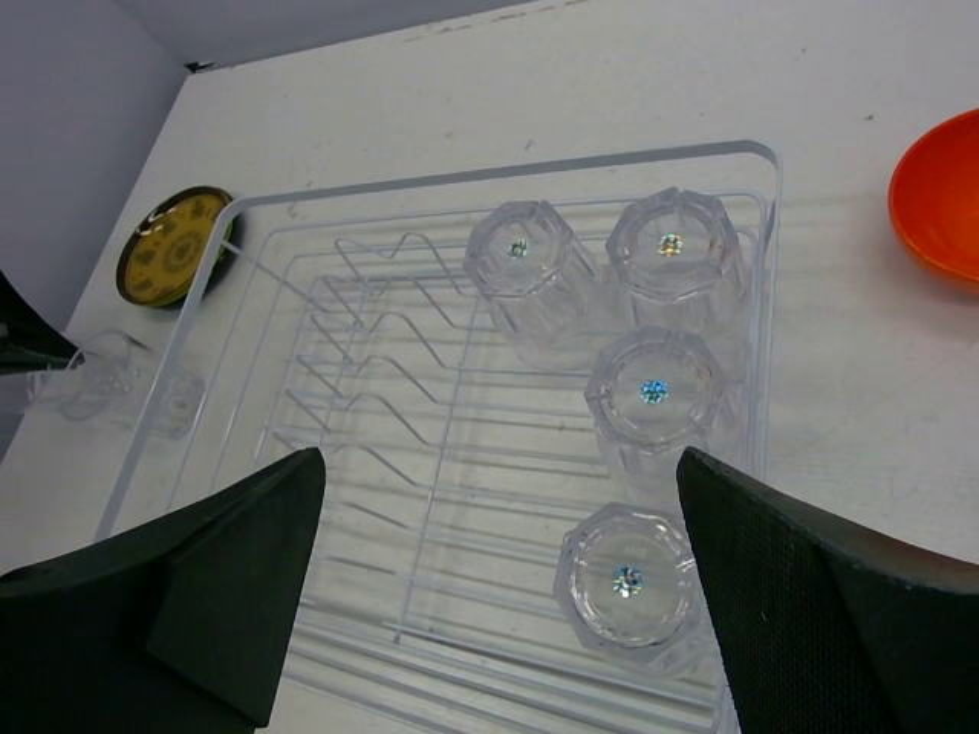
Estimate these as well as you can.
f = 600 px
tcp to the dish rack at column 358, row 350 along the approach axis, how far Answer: 25.9 cm
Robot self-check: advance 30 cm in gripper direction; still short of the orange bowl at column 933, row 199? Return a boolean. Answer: false
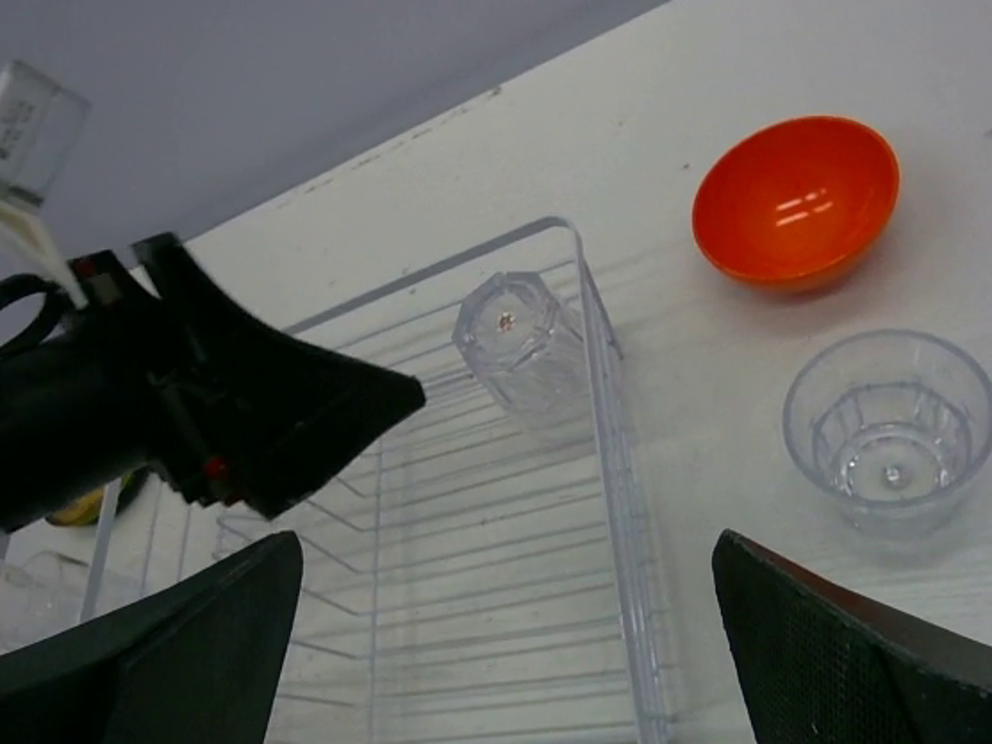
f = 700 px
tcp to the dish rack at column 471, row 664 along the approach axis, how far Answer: 9.3 cm
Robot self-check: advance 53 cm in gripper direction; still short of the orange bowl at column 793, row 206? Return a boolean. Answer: false
